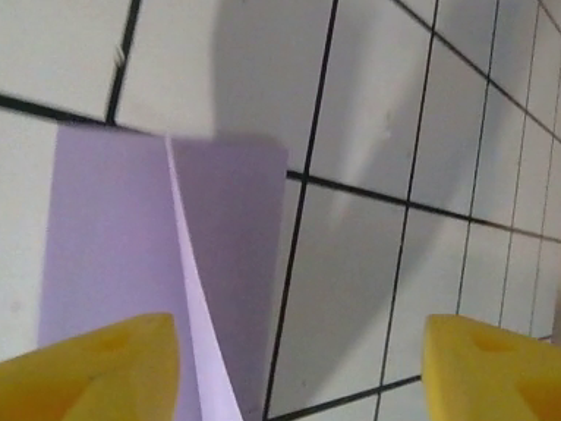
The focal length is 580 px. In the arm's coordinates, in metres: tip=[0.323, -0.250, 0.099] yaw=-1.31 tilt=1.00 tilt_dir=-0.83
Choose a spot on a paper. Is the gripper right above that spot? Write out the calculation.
Paper: at (163, 225)
Where the gripper would land: (12, 251)
Error right in the picture ≈ 0.049 m
Error up in the picture ≈ -0.003 m
Picture right, in the arm's axes = (cos(yaw), sin(yaw)) = (cos(-1.31), sin(-1.31)) = (0.258, -0.966)
Picture up, in the arm's axes = (-sin(yaw), cos(yaw)) = (0.966, 0.258)
Move = error right * picture right + error up * picture up = 0.049 * (0.258, -0.966) + (-0.003) * (0.966, 0.258) = (0.010, -0.048) m
Target = tip + move = (0.323, -0.250) + (0.010, -0.048) = (0.333, -0.298) m
Distance to move = sqrt(0.010^2 + (-0.048)^2) = 0.049 m
Lined up (within 0.02 m)? 0.049 >= 0.02, so no
